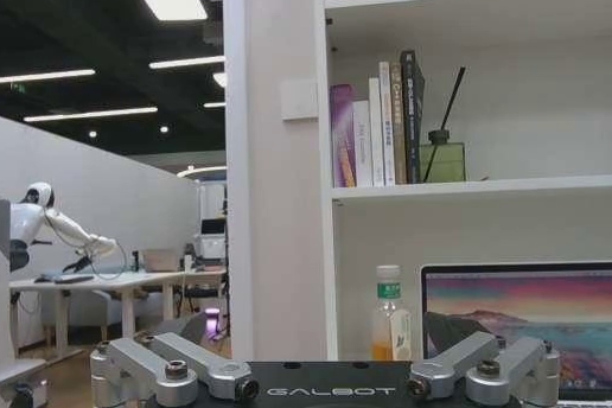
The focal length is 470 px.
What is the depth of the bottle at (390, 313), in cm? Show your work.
Actual span ~ 6.0 cm
Opposite edges: (374, 313), (408, 313)
Span in the image = 408 - 374 = 34 px
Distance from the camera = focal length * actual span / span in the image = 470 * 6.0 / 34 = 82.9 cm
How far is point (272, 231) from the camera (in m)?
1.100
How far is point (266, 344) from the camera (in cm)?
109.2
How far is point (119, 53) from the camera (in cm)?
618.7
